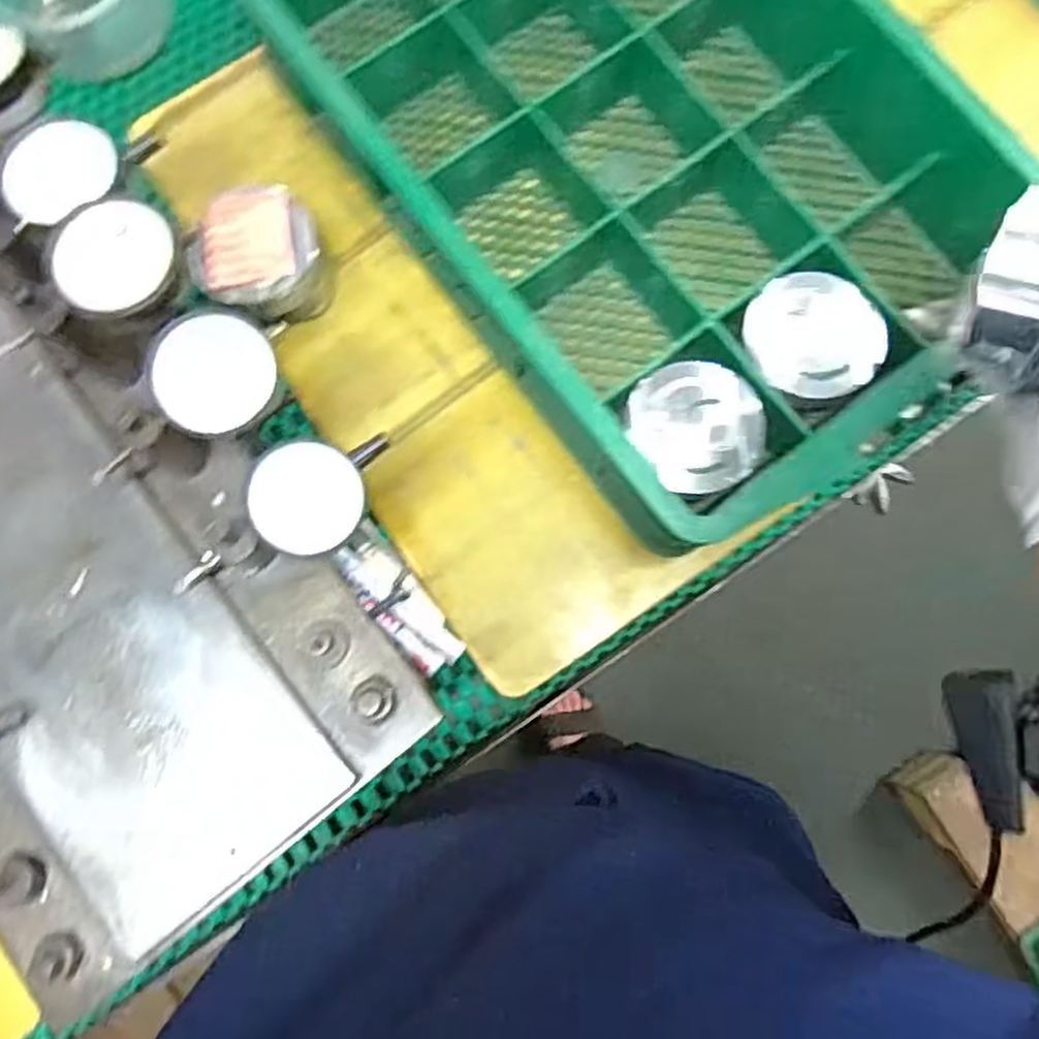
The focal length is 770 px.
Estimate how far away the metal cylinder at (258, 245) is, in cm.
52.5
